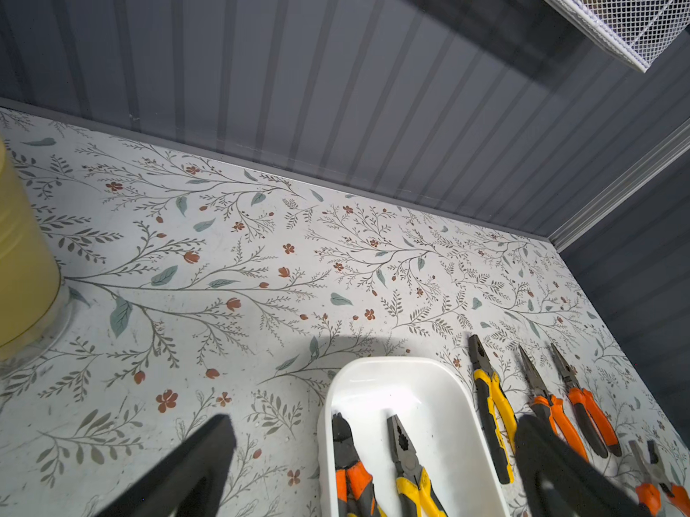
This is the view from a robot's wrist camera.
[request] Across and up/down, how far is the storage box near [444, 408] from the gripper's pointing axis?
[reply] The gripper should go 82 millimeters right and 204 millimeters down.
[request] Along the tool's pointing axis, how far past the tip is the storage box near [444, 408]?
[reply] Estimated 167 millimeters.
